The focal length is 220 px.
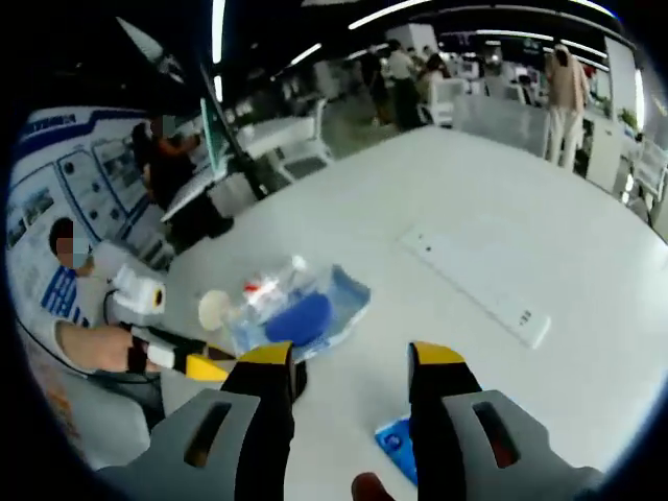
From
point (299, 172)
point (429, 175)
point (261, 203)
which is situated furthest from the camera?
point (299, 172)

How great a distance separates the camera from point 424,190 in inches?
19.11

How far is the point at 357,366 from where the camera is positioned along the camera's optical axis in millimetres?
250

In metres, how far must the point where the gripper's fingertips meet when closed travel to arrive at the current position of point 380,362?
0.154

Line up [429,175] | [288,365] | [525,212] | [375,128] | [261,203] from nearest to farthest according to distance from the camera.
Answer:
1. [288,365]
2. [525,212]
3. [429,175]
4. [261,203]
5. [375,128]

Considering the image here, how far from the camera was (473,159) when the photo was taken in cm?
55.1

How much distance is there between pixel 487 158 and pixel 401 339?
1.960 ft

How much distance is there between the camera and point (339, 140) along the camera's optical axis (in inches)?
133.21

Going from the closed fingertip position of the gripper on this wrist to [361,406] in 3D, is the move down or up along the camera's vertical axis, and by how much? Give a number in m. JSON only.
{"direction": "down", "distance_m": 0.135}

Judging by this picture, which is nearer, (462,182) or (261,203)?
(462,182)

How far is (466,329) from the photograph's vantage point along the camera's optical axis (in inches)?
9.59

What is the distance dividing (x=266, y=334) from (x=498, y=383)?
1.061 feet

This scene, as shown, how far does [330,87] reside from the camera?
10.720 feet

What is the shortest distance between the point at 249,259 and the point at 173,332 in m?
0.261

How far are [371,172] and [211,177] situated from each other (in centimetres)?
48.5

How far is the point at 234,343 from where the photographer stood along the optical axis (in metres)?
0.268

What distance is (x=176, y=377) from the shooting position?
0.891 ft

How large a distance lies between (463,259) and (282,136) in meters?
1.940

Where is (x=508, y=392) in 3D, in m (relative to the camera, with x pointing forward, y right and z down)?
(0.163, 0.192, 0.175)

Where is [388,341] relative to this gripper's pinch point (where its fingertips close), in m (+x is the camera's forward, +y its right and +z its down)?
(0.137, 0.044, 0.070)

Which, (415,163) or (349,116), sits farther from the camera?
(349,116)

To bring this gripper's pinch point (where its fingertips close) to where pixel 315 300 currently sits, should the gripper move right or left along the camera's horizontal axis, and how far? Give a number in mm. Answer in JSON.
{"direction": "left", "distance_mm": 57}

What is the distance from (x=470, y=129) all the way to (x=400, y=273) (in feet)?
2.659

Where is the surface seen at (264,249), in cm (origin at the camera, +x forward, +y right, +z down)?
(47.7, -18.3, 1.1)

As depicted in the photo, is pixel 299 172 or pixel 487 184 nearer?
pixel 487 184

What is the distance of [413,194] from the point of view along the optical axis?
0.484 m

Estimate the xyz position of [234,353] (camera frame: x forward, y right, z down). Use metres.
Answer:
(0.298, -0.182, 0.177)
